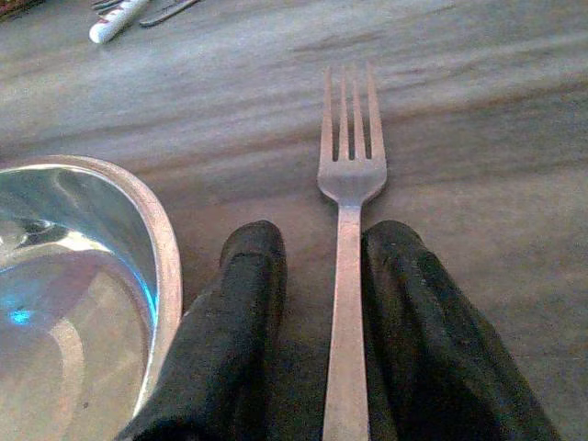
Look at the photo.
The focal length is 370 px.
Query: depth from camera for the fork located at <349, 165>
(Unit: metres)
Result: Somewhere near 0.125 m.
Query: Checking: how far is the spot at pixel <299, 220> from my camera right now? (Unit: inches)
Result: 4.7 in, roughly.
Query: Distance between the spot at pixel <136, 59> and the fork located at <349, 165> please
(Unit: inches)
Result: Around 6.3 in, point to point.
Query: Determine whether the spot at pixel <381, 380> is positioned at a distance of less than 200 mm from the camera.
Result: Yes
